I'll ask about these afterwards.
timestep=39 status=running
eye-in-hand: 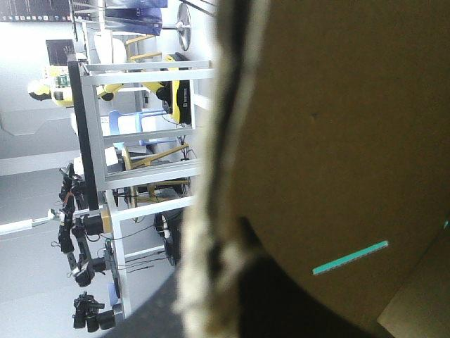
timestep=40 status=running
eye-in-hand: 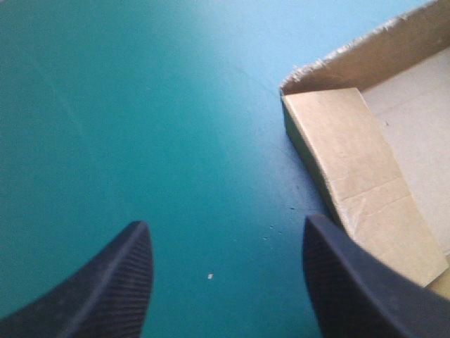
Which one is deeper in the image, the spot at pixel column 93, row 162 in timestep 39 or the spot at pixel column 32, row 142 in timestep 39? The spot at pixel column 32, row 142 in timestep 39.
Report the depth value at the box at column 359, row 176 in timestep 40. Around 0.28 meters.
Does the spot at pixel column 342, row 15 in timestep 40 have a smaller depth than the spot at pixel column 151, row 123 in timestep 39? Yes.
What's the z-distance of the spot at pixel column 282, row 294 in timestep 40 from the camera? Around 0.35 meters.
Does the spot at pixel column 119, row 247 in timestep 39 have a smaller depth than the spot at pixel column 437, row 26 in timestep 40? No.
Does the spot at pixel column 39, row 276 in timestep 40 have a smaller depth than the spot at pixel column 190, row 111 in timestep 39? Yes.
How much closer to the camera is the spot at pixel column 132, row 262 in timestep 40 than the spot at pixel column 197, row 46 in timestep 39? 3.26 meters.
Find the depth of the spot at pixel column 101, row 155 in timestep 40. Around 0.43 meters.
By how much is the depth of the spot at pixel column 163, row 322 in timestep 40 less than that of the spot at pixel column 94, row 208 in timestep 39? 1.63 meters.
